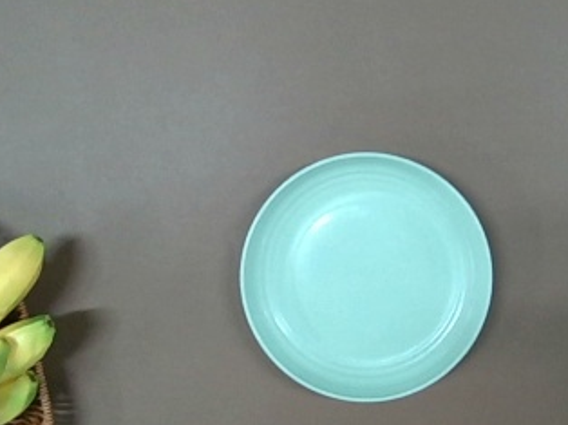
please estimate depth for the point at [87, 136]
(Unit: inches) No need to be exact. 23 in
Estimate the camera's range to the point at [442, 295]. (Unit: inches) No need to be exact. 22 in
Any idea how far the point at [284, 105] is from the point at [87, 136]? (Unit: inches) No need to be exact. 6 in
What's the as-the-crow-flies distance from the point at [442, 295] to the point at [71, 357]? (Unit: inches) No need to be exact. 12 in
Quick one: depth of the point at [102, 111]? (Unit: inches) No need to be exact. 23 in
What's the length of the vector from the point at [60, 404] to the point at [80, 290]? (Unit: inches) No need to be exact. 4 in
Depth to the point at [71, 357], please. (Unit: inches) No need to be exact. 24 in
Camera-to-point at [284, 105] range? (Unit: inches) No need to be exact. 22 in
